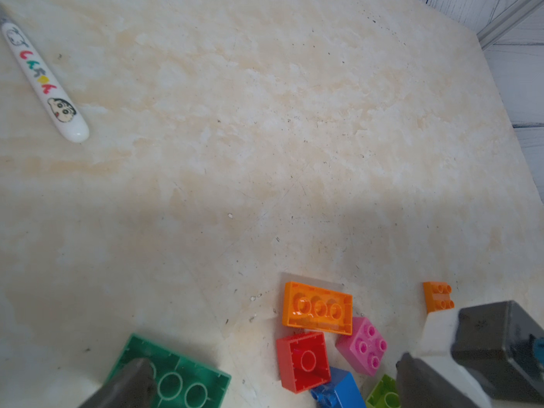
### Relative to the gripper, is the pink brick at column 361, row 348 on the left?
no

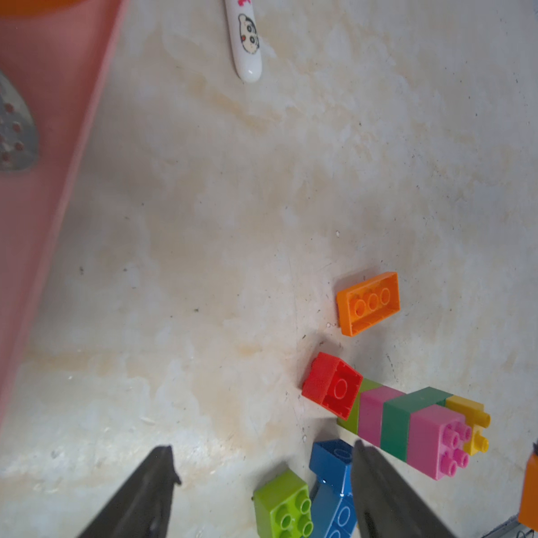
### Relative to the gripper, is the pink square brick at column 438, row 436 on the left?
no

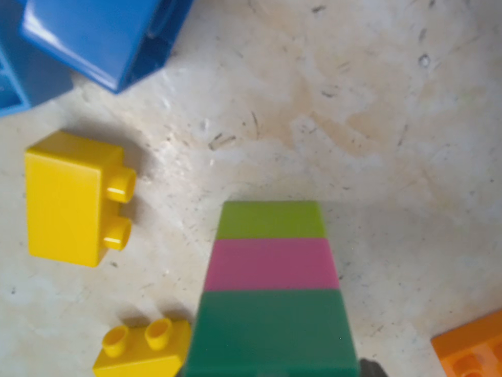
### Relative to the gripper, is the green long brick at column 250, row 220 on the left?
yes

